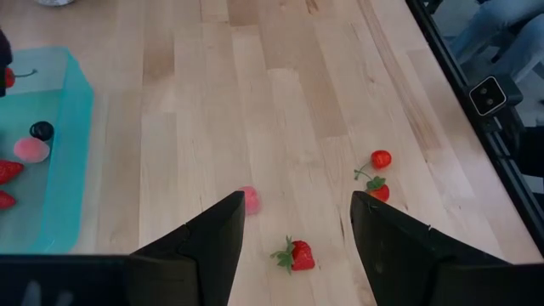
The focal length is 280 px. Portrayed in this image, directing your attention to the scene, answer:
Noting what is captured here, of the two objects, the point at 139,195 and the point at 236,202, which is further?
the point at 139,195

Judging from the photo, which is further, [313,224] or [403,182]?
[403,182]

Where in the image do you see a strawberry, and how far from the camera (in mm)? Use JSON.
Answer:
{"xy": [299, 254], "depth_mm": 295}

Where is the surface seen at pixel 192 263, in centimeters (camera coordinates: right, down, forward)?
(-1.8, 2.3, 5.9)

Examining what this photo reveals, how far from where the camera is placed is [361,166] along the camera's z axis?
1.205ft

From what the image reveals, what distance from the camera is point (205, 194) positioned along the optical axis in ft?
1.124

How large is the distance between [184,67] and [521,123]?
48.0cm

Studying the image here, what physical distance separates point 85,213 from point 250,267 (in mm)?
207

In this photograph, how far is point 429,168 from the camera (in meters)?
0.371

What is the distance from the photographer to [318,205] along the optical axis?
34.3cm

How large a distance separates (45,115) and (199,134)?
0.217 meters

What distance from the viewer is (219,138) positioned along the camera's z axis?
375mm

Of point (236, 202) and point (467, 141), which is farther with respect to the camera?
point (467, 141)

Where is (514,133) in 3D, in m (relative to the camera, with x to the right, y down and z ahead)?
(0.323, -0.030, 0.366)

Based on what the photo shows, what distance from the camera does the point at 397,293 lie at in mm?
72

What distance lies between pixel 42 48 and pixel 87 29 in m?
0.125

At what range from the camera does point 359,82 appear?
1.398 ft

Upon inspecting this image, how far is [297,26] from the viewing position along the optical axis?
470mm
